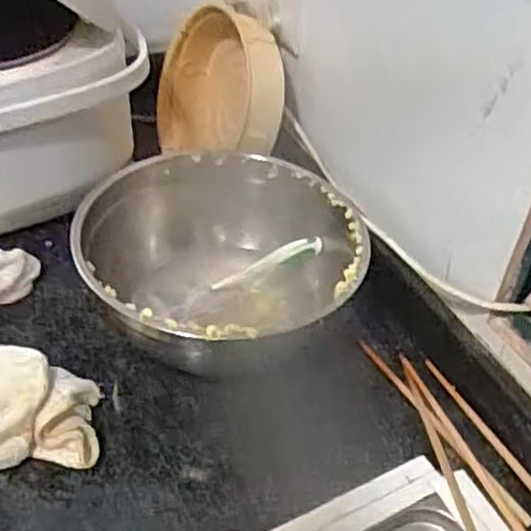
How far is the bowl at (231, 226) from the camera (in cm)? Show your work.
Endpoints: (70, 252), (369, 242)
Physical size ≈ 28.4 cm
Size in the image = √((369 - 70)² + (252 - 242)²) = 299 px
Focal length ≈ 720 px
Depth = focal length · physical size / size in the image = 720 · 28.4 / 299 = 68.4 cm
